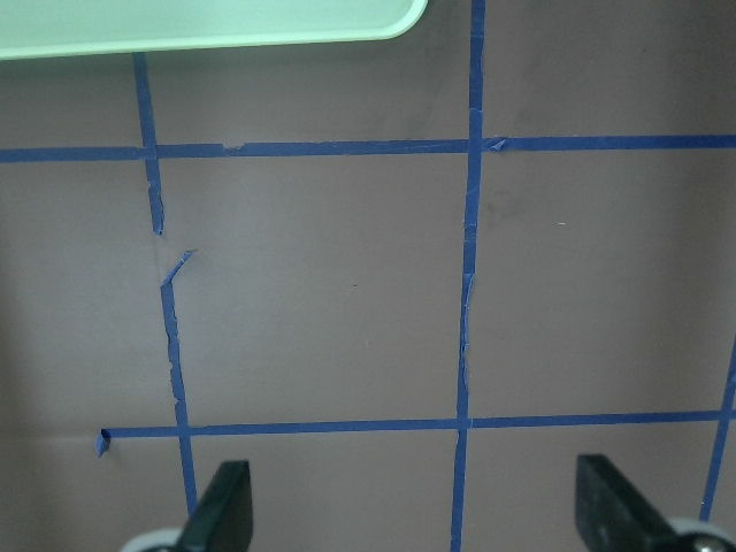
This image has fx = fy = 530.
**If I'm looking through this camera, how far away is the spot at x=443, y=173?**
approximately 41 cm

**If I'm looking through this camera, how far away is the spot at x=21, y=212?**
approximately 41 cm

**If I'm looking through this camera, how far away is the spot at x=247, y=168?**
approximately 40 cm

